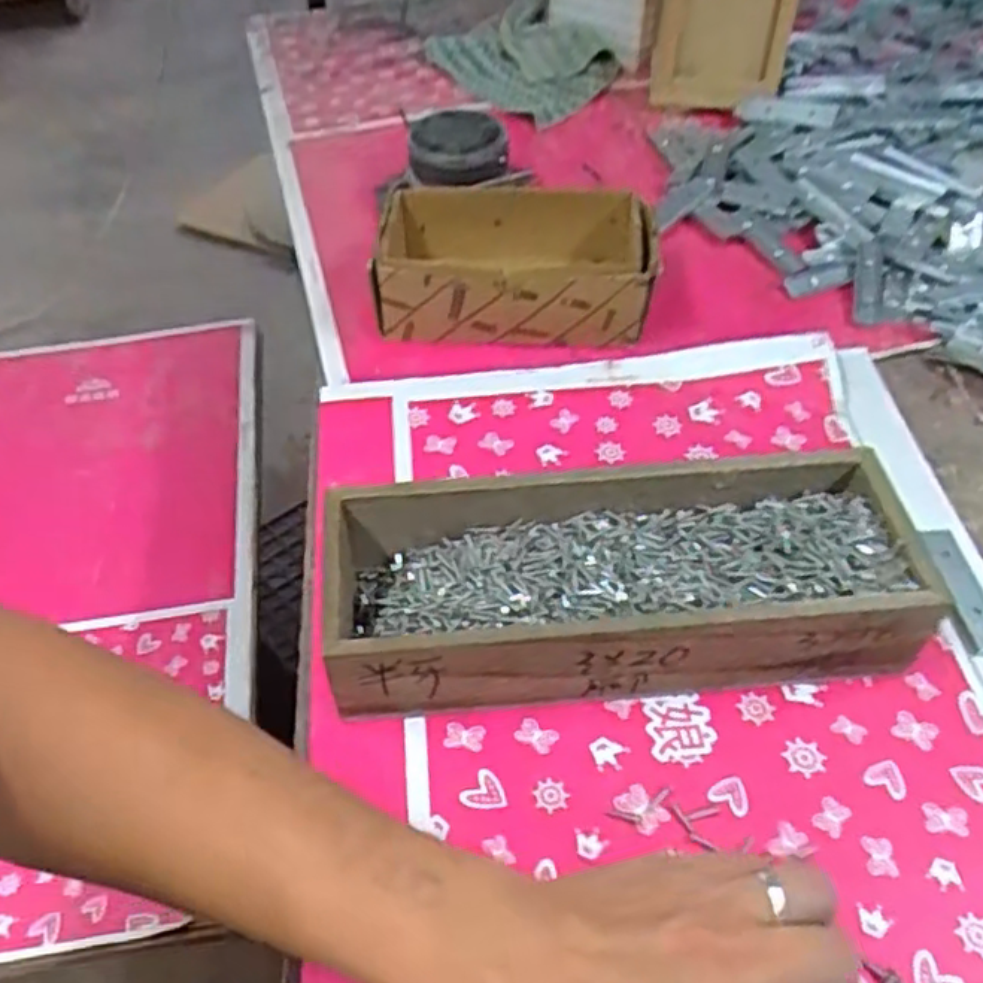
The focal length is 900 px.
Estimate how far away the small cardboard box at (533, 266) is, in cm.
63.3
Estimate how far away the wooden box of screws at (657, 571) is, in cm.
44.7
